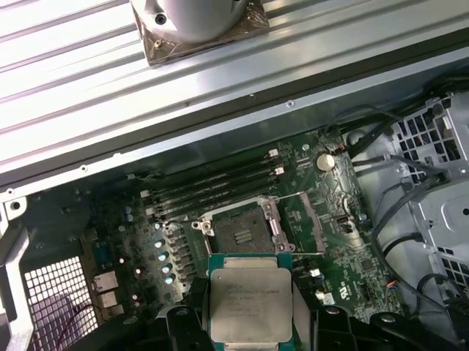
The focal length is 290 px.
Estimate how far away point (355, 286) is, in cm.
31.8
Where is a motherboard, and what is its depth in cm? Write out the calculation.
Position in the image: (286, 195)
Edge pixels: (117, 279), (368, 219)
Span in pixels = sqrt((368 - 117)^2 + (279 - 219)^2) = 258 px
True span ≈ 28.0 cm
Depth = focal length * true span / span in pixels = 290 * 28.0 / 258 = 31.5 cm
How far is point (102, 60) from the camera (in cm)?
37.2
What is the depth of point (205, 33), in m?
0.34
